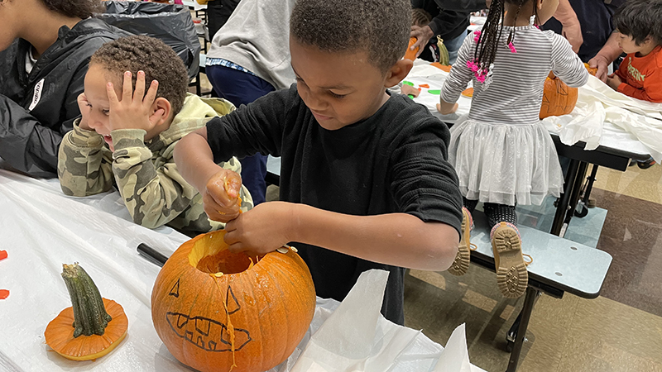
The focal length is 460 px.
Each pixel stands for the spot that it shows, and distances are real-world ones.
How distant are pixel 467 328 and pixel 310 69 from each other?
1.71m

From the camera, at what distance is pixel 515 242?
1656 mm

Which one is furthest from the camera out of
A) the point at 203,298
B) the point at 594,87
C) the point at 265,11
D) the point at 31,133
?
the point at 594,87

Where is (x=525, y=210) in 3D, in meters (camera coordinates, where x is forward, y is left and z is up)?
(2.54, -1.07, -0.13)

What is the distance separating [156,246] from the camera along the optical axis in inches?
42.8

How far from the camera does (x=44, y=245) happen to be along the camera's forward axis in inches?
41.6

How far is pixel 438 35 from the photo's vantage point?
117 inches

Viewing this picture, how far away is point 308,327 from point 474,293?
1.69m

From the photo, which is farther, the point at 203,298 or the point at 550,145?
the point at 550,145

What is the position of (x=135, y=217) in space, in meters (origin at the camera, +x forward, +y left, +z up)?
(1.14, 0.48, -0.08)

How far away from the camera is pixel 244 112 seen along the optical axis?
102 centimetres

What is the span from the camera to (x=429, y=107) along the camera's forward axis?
227 centimetres

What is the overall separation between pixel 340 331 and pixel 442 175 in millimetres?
328

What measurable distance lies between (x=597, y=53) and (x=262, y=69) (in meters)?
2.43

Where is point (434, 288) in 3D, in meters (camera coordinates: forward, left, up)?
(2.33, -0.52, -0.52)

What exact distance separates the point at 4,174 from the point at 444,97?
1667mm

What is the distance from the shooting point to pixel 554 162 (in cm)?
194

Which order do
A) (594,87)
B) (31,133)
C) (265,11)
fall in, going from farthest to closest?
(594,87) → (265,11) → (31,133)

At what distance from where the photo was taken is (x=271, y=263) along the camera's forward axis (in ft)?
2.46

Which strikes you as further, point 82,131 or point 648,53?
point 648,53

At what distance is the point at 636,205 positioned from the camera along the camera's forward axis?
3.15 meters

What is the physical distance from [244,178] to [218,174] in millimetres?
1140

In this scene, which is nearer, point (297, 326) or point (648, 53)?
point (297, 326)
